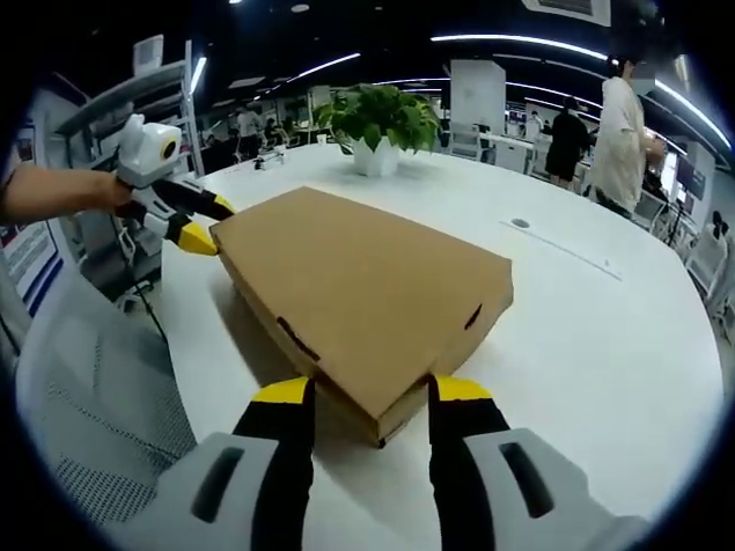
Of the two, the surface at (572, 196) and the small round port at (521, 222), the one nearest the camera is the small round port at (521, 222).
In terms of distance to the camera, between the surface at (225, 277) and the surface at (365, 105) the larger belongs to the surface at (365, 105).
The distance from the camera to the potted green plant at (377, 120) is 55.9cm.
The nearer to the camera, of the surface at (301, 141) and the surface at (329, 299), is the surface at (329, 299).
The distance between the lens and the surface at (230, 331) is 24.3cm.
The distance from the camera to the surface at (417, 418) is 16.5cm.
